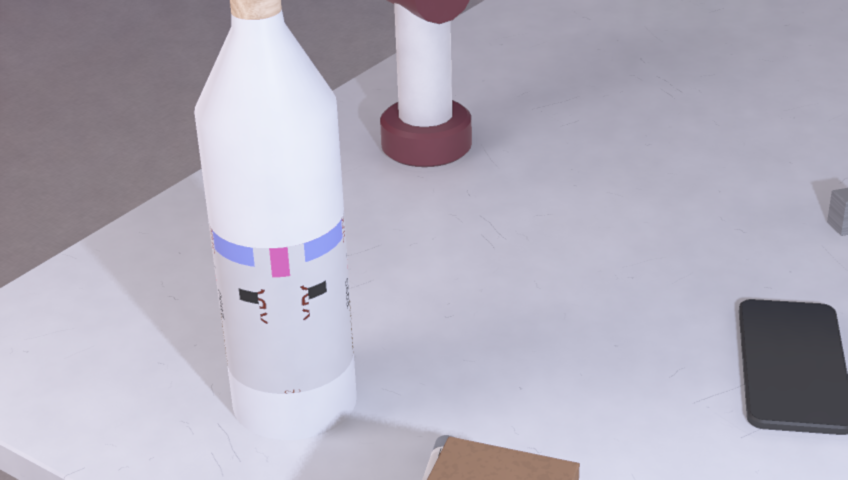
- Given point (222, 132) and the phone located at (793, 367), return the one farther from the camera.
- the phone located at (793, 367)
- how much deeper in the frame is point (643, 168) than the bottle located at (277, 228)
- about 0.399 m
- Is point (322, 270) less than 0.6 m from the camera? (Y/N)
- N
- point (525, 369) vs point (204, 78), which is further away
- point (204, 78)
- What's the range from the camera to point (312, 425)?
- about 0.924 m
